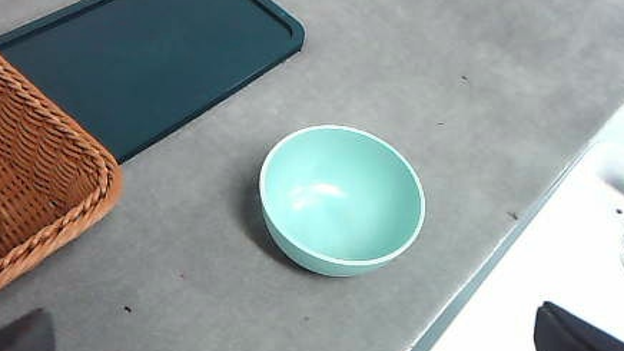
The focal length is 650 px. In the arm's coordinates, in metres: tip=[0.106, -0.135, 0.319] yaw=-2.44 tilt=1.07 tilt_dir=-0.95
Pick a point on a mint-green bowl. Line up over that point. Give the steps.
Mint-green bowl: at (341, 198)
Where the gripper would land: below the image
Offset right in the image ≈ 0.074 m
Offset up in the image ≈ 0.257 m
Image right, in the arm's axes = (cos(yaw), sin(yaw)) = (cos(-2.44), sin(-2.44)) = (-0.764, -0.645)
Image up, in the arm's axes = (-sin(yaw), cos(yaw)) = (0.645, -0.764)
Move = offset right * image right + offset up * image up = 0.074 * (-0.764, -0.645) + 0.257 * (0.645, -0.764) = (0.109, -0.244) m
Goal = tip + move = (0.106, -0.135) + (0.109, -0.244) = (0.215, -0.379) m
Length of the move = sqrt(0.109^2 + (-0.244)^2) = 0.267 m
Lined up already (within 0.02 m)? 0.267 >= 0.02, so no
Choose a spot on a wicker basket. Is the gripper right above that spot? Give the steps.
Wicker basket: at (52, 179)
Where the gripper would land: below the image
Offset right in the image ≈ -0.138 m
Offset up in the image ≈ 0.232 m
Image right, in the arm's axes = (cos(yaw), sin(yaw)) = (cos(-2.44), sin(-2.44)) = (-0.764, -0.645)
Image up, in the arm's axes = (-sin(yaw), cos(yaw)) = (0.645, -0.764)
Move = offset right * image right + offset up * image up = -0.138 * (-0.764, -0.645) + 0.232 * (0.645, -0.764) = (0.255, -0.088) m
Goal = tip + move = (0.106, -0.135) + (0.255, -0.088) = (0.361, -0.223) m
Length of the move = sqrt(0.255^2 + (-0.088)^2) = 0.270 m
Lined up (within 0.02 m)? 0.270 >= 0.02, so no
